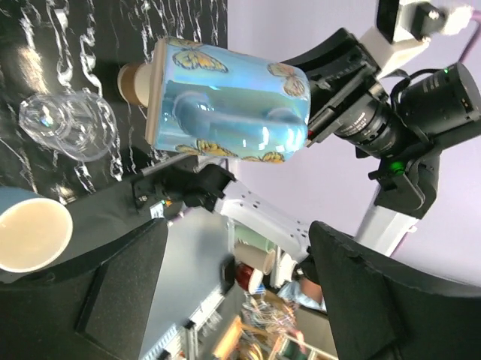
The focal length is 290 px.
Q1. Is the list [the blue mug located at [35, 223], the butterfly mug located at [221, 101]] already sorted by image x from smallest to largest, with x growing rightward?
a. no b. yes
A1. b

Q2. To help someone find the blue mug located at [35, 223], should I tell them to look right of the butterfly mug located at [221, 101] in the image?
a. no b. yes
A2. a

